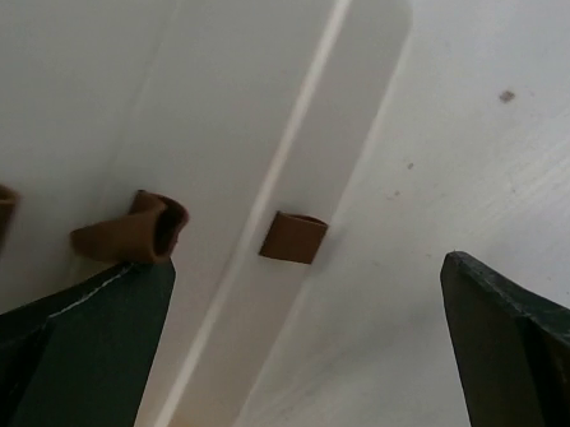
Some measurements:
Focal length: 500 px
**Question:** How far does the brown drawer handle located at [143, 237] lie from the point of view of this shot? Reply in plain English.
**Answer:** The depth is 4.5 inches.

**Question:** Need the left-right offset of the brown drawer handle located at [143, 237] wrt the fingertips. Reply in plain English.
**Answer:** 1.4 inches left, approximately.

